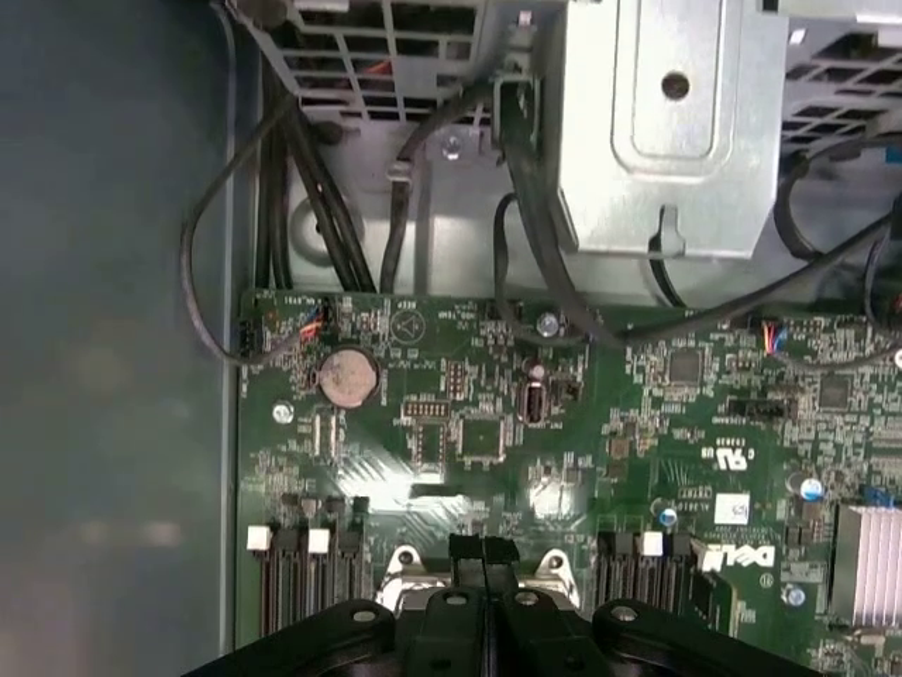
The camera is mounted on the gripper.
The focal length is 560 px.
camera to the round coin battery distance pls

7.8 in

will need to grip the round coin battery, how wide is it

0.9 in

